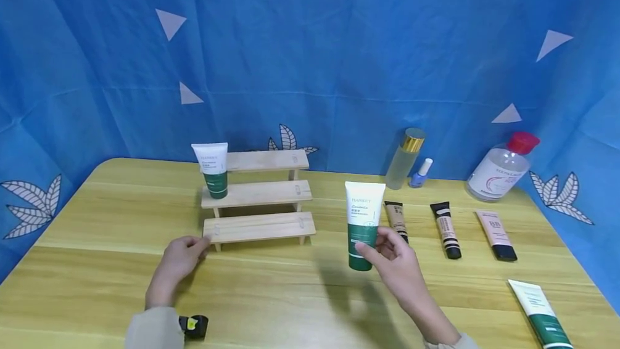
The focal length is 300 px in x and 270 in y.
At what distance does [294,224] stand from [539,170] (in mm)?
552

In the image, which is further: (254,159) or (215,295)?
(254,159)

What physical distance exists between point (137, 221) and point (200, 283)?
0.659 ft

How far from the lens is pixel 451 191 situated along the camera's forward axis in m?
0.72

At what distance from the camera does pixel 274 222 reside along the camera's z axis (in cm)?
55.7

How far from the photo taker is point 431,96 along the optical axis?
1.909 feet

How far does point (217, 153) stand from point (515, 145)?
0.56 m

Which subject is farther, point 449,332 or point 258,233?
point 258,233

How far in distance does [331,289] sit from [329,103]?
38.2 cm

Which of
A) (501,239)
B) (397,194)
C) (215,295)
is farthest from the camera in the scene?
(397,194)

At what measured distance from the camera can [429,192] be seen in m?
0.70

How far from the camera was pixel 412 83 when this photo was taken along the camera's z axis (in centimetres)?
56.1

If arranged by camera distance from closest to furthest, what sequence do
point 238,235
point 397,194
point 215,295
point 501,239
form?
point 215,295 → point 238,235 → point 501,239 → point 397,194

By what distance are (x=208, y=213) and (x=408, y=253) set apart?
1.305 feet

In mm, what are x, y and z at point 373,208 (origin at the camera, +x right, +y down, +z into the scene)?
(86, 51, 419)

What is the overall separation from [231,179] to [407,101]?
1.332ft

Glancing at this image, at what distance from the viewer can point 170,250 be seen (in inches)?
17.80

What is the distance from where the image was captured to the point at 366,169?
718 millimetres

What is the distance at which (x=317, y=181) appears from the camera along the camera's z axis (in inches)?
31.22

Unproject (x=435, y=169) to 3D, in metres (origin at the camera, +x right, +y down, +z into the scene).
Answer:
(0.287, -0.013, 0.716)

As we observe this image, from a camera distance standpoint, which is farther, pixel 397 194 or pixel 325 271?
pixel 397 194

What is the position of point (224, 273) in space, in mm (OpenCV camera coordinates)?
(-147, 188, 511)

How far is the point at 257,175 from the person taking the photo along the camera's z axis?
0.66 meters
